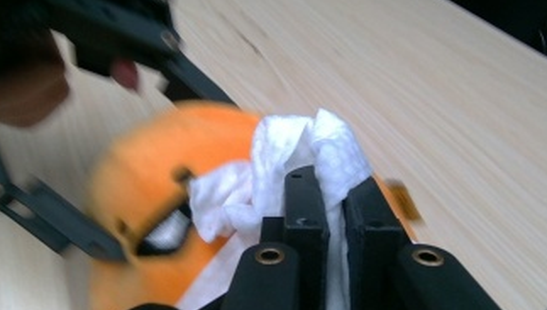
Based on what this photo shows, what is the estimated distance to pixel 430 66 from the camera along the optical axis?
390 mm

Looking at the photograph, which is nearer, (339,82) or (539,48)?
(339,82)

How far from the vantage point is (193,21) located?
15.92 inches

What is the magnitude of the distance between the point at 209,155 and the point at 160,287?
0.132 ft

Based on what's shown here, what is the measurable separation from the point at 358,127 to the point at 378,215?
0.237 meters

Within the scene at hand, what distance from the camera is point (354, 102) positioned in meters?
0.330

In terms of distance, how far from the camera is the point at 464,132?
0.316 meters

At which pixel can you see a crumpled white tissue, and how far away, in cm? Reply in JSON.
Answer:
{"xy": [303, 160], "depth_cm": 10.7}

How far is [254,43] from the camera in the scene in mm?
384

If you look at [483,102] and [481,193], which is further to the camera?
[483,102]

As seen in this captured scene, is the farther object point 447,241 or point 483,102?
point 483,102

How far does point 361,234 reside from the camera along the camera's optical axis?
0.073 m

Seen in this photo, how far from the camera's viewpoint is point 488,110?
1.129ft

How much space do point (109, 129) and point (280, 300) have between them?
0.833 feet

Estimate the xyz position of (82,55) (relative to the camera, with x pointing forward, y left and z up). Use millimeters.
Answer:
(160, 81, 42)

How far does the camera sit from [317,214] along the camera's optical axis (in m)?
0.078

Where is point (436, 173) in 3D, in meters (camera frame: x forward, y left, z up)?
(0.277, -0.125, -0.014)

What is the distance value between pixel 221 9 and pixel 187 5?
0.038m
